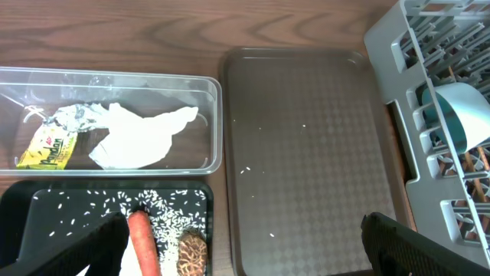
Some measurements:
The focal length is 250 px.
How much should the claw move across and up or down to aim at the carrot, in centimeters? Answer: Move 14.2 cm left and 20.0 cm down to align with the carrot.
For the crumpled white wrapper, what's the left/right correction for the gripper, in centimeters? Answer: Roughly 16.6 cm left for the crumpled white wrapper.
left or right of the jaws: the blue-inside cup Answer: Right, I think.
Is the black tray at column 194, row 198 on the left or right of the gripper as seen in the photo? Answer: Should be left.
Along the gripper's forward direction, how far do the fingertips have left to the blue-inside cup, in centimeters? Answer: About 26.4 cm.
